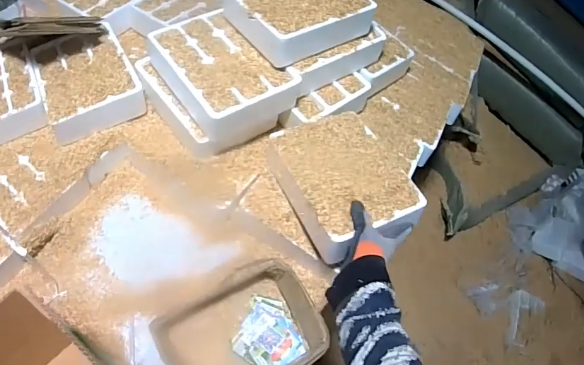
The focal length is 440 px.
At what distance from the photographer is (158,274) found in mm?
734

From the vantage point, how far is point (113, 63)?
76.9 cm

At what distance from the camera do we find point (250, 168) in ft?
2.605

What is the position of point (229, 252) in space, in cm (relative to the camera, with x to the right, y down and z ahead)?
(-10.9, 12.4, 76.5)

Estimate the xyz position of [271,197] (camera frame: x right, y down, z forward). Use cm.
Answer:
(-3.6, 2.7, 76.6)

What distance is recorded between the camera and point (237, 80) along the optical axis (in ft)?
2.339

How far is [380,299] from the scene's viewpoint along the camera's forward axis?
53.1 cm

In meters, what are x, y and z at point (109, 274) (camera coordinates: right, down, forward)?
(-0.320, 0.164, 0.711)

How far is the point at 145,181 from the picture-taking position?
0.821 m

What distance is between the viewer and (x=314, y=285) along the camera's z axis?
0.765 meters

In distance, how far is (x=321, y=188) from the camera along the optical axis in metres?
0.671

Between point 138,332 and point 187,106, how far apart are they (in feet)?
1.314

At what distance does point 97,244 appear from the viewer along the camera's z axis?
735mm

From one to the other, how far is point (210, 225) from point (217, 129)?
18.0 cm

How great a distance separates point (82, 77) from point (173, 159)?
244 millimetres
